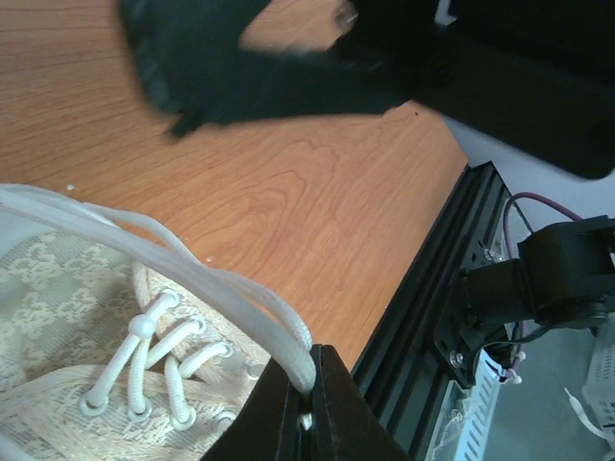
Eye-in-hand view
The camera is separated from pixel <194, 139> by 0.26 meters.
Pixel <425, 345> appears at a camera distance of 0.35 meters.
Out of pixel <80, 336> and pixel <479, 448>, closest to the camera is pixel <80, 336>.
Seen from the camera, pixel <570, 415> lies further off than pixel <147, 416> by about 0.36 meters.
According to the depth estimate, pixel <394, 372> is 0.31 meters from the camera.
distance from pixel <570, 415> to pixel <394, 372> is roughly 0.36 meters
